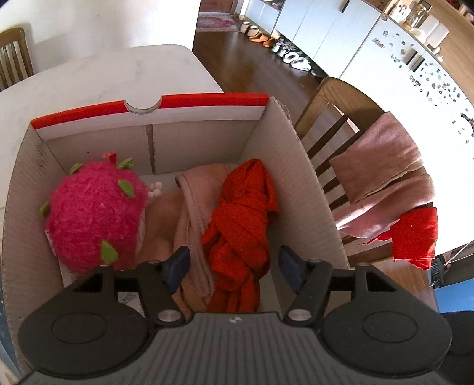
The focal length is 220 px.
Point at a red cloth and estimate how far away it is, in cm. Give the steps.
Position in the image: (234, 242)
Opposite edges: (206, 230), (267, 241)
Apparent size = √((267 - 206)² + (241 - 230)²) = 62 px
Actual size ≈ 4.2 cm
Distance from the camera = focal length · actual size / apparent size = 220 · 4.2 / 62 = 14.9 cm
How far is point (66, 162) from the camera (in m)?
0.155
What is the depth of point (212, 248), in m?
0.145
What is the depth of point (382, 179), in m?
0.388
